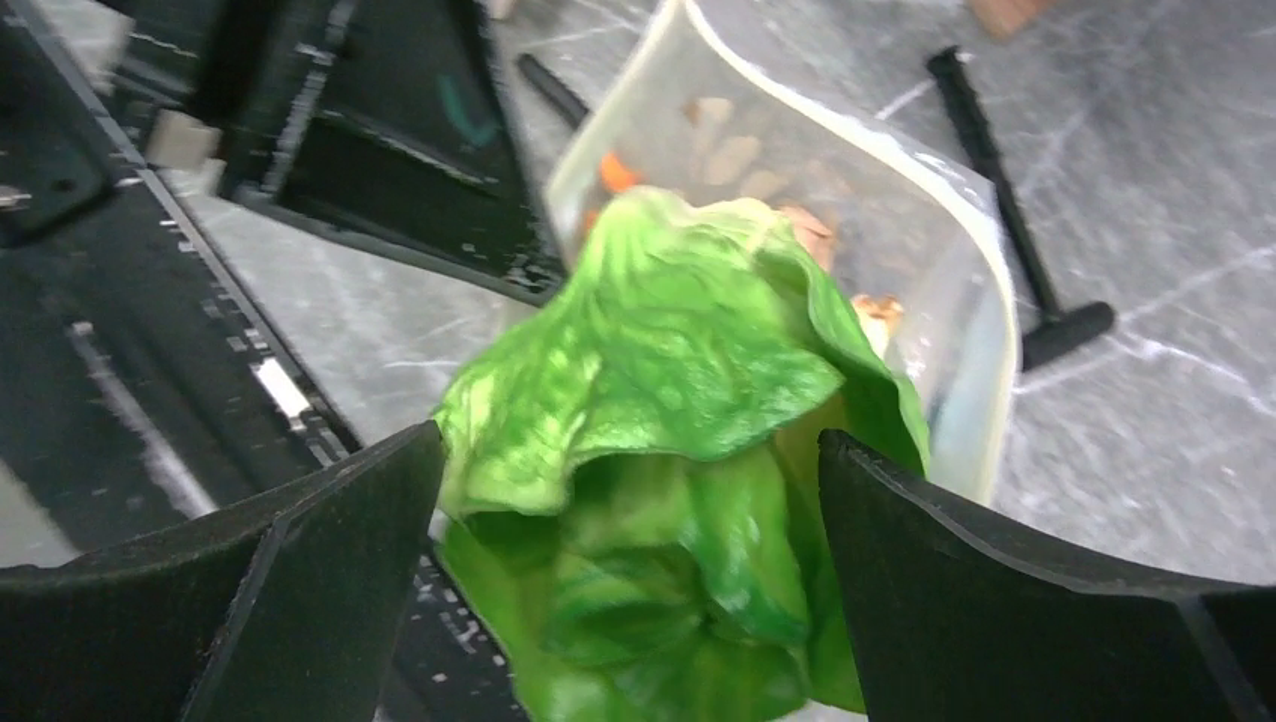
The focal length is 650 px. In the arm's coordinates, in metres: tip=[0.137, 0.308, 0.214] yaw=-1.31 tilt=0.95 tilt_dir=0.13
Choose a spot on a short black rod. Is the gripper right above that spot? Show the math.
Short black rod: pixel (945, 66)
Spot straight below the gripper: (624, 439)
Error right in the image ~ 0.225 m
Error up in the image ~ 0.215 m
Image right, in the arm's axes = (cos(yaw), sin(yaw)) = (cos(-1.31), sin(-1.31)) = (0.258, -0.966)
Image up, in the arm's axes = (-sin(yaw), cos(yaw)) = (0.966, 0.258)
Move = error right * image right + error up * image up = 0.225 * (0.258, -0.966) + 0.215 * (0.966, 0.258) = (0.266, -0.162) m
Goal = tip + move = (0.137, 0.308) + (0.266, -0.162) = (0.403, 0.146) m
Length of the move = sqrt(0.266**2 + (-0.162)**2) = 0.311 m
Lined up (within 0.02 m)? 0.311 >= 0.02, so no
